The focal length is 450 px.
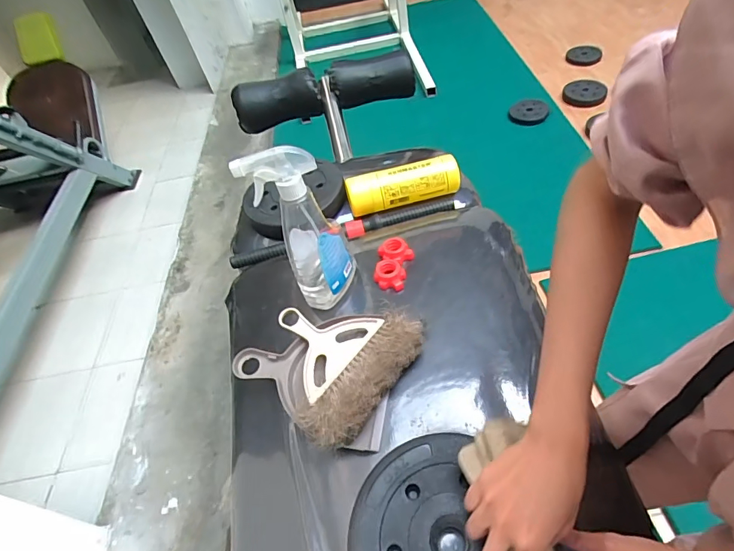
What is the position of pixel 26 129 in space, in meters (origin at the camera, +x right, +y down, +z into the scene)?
(-1.339, -0.579, 1.838)

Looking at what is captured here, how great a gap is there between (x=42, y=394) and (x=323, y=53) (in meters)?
2.149

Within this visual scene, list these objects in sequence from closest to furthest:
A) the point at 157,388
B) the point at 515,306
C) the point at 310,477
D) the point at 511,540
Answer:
the point at 511,540 → the point at 310,477 → the point at 515,306 → the point at 157,388

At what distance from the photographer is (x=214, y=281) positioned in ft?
5.225

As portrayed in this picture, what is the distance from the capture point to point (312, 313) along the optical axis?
60.1 centimetres

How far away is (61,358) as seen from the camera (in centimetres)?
180.3

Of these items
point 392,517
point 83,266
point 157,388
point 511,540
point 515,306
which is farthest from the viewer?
point 83,266

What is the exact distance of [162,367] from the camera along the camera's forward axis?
1372 mm

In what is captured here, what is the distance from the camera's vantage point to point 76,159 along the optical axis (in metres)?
2.090

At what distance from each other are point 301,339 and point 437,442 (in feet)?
0.695

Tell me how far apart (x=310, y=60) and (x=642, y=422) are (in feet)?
8.508

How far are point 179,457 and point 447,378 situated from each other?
92.2cm

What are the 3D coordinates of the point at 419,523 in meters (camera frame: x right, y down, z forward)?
(0.050, 0.232, 0.416)

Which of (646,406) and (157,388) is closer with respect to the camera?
(646,406)

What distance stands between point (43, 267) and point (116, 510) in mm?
1375

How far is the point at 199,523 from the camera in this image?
3.514 ft

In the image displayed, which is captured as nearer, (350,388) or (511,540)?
(511,540)

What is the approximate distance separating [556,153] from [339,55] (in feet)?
4.641

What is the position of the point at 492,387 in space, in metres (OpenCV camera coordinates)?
(0.147, 0.130, 0.512)

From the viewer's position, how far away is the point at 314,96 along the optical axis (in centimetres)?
122.7

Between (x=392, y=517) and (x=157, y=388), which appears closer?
(x=392, y=517)

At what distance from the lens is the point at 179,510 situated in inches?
42.88

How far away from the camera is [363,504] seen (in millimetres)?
434
